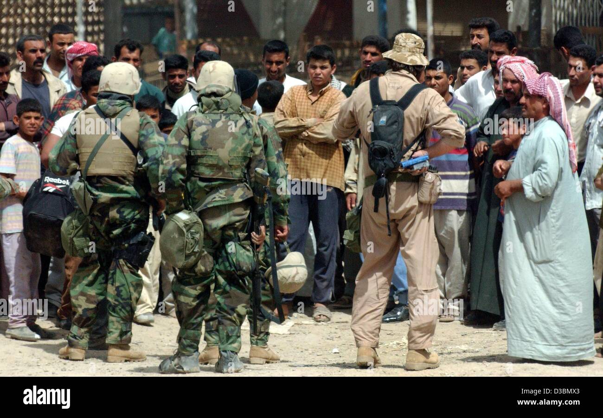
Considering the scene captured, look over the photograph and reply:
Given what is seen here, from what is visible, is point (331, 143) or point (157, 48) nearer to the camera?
point (331, 143)

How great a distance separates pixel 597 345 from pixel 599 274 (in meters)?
1.09

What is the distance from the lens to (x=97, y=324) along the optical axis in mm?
13578

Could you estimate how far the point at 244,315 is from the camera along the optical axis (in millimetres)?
12000

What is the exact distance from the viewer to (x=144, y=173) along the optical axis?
1276 cm

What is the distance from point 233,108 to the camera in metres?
11.7

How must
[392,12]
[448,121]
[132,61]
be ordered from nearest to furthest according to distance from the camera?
1. [448,121]
2. [132,61]
3. [392,12]

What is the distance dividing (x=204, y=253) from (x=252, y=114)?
108 cm

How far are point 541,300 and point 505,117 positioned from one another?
2676 millimetres

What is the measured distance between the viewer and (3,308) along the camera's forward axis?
15.2m

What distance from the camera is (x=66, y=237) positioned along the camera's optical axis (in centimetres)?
1292

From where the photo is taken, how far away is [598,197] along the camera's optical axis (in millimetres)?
14891

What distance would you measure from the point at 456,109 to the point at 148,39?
973 inches

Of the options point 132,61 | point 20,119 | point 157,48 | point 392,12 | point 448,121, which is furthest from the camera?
point 157,48

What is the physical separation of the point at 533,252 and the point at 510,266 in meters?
0.23

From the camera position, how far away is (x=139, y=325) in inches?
625

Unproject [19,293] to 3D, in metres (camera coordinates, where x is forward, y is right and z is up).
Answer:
(14.63, -2.19, -0.65)

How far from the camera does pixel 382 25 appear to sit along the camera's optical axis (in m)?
29.2

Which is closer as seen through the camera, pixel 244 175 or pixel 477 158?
pixel 244 175

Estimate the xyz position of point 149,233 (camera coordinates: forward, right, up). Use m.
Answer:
(13.82, -1.12, -0.18)

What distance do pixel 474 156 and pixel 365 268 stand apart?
3920 mm
